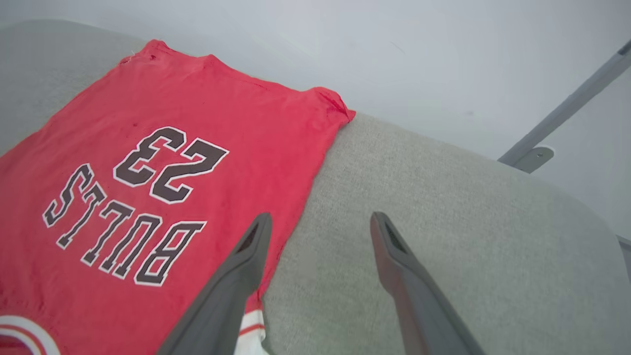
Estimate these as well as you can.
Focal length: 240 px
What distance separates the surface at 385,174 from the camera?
I'd say 0.290 meters.
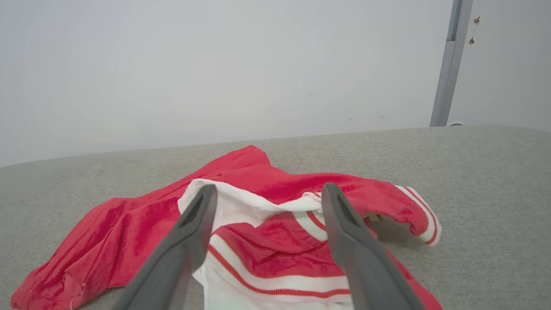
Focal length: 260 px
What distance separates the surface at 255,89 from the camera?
I'd say 0.552 meters.
